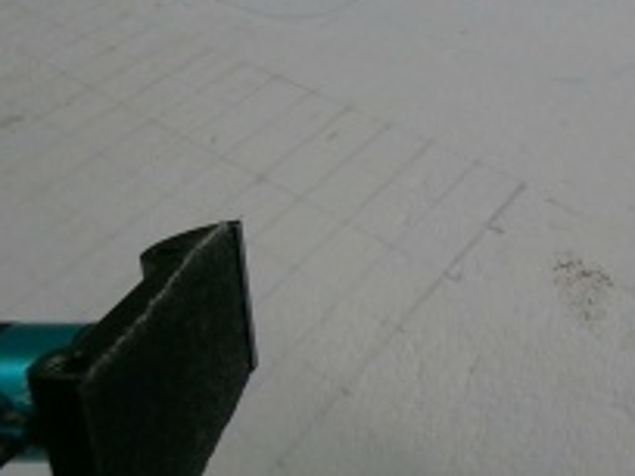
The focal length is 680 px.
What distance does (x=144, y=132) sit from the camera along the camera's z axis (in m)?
0.27

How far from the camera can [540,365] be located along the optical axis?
174mm

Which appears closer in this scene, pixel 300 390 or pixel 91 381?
pixel 91 381

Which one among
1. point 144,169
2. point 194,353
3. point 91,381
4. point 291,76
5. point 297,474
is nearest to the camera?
point 91,381

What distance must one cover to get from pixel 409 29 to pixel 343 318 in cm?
15.9

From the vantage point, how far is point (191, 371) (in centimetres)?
8.7

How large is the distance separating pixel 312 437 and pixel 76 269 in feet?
0.32

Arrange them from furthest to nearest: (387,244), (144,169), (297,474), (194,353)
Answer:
(144,169), (387,244), (297,474), (194,353)

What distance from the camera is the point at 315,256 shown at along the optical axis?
0.703ft

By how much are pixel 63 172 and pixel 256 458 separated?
13.9cm

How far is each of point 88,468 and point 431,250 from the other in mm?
153

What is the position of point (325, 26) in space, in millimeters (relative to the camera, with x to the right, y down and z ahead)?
(4, -96, 309)

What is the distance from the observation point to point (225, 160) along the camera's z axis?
9.97 inches

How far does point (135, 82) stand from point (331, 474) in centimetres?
19.4

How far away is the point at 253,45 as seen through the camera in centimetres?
30.5

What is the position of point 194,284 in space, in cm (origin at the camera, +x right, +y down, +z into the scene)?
(-1.5, 0.6, 8.9)

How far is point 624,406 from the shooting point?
162 mm

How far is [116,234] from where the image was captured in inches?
9.22

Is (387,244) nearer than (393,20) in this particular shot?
Yes

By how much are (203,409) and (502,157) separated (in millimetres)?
171

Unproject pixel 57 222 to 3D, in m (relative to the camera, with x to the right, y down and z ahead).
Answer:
(-0.083, -0.005, 0.242)

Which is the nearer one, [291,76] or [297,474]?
[297,474]

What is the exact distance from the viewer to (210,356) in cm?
9.3
